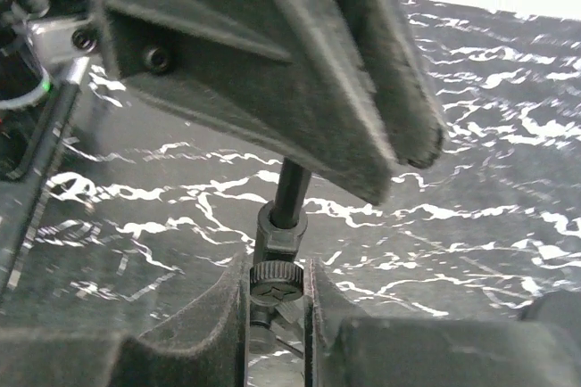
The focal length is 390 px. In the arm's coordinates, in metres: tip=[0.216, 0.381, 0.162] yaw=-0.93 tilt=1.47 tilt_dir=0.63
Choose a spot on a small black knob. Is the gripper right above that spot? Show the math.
Small black knob: pixel (276, 275)
Going straight down, the gripper lands at: (281, 263)
Gap right in the image ≈ -0.002 m
Gap up in the image ≈ -0.007 m
Image right, in the arm's axes = (cos(yaw), sin(yaw)) = (cos(-0.93), sin(-0.93)) = (0.598, -0.802)
Image up, in the arm's axes = (-sin(yaw), cos(yaw)) = (0.802, 0.598)
Move = gap right * image right + gap up * image up = -0.002 * (0.598, -0.802) + (-0.007) * (0.802, 0.598) = (-0.007, -0.003) m
Goal = tip + move = (0.216, 0.381) + (-0.007, -0.003) = (0.209, 0.378) m
Length of the move = sqrt((-0.007)^2 + (-0.003)^2) = 0.008 m
Lined up (within 0.02 m)? 0.008 < 0.02, so yes
